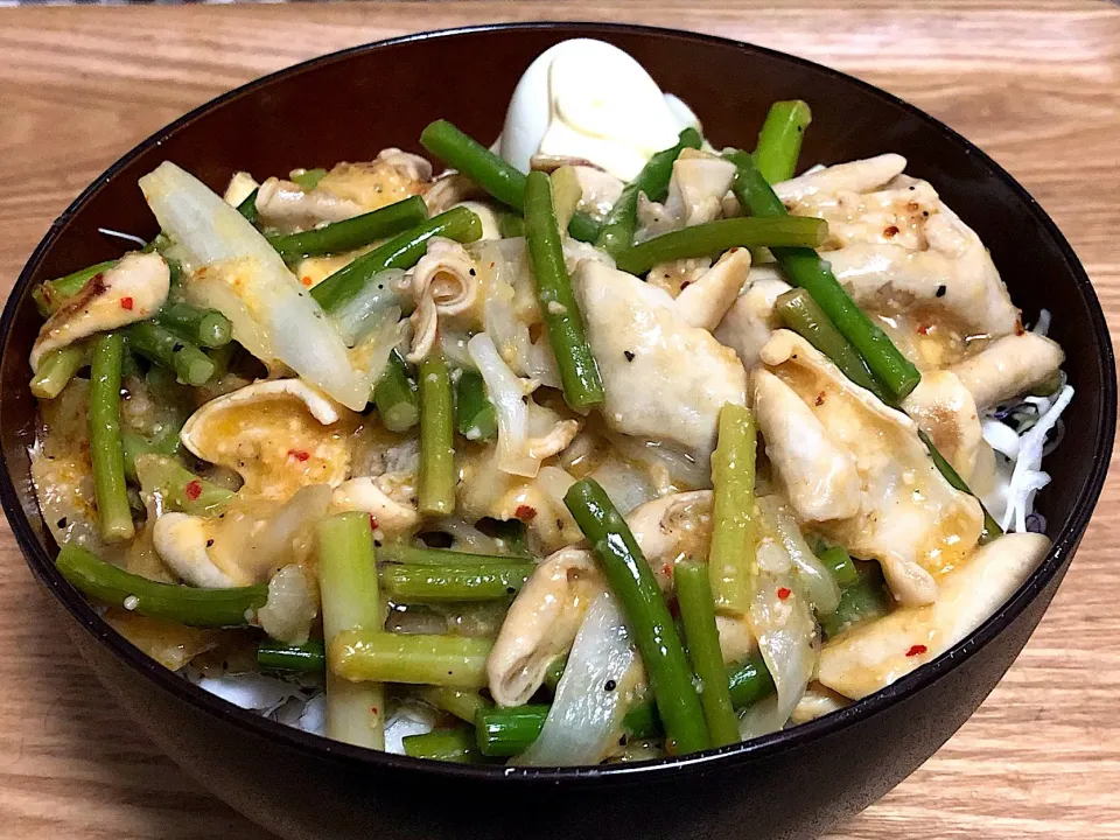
how long the stir fry dish in real life
a. 3.7 cm
b. 15.1 cm
c. 30.4 cm
d. 7.5 cm

b

Before I do anything, I need to know how wide the sliced onion seen at (254,286) is.

1.2 cm

Compute the real length of the sliced onion seen at (254,286).
a. 3.4 cm
b. 4.8 cm

b

